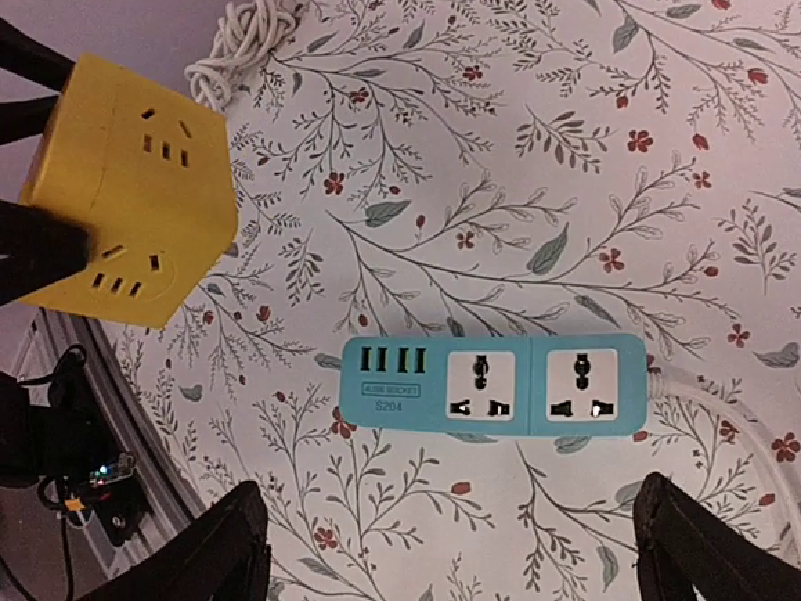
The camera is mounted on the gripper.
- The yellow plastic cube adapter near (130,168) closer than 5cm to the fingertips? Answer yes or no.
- no
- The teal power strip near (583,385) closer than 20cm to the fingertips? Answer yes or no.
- yes
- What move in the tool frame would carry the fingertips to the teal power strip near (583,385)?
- 6.4cm right, then 5.2cm down, then 10.4cm forward
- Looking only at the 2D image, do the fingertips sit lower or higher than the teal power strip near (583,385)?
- lower
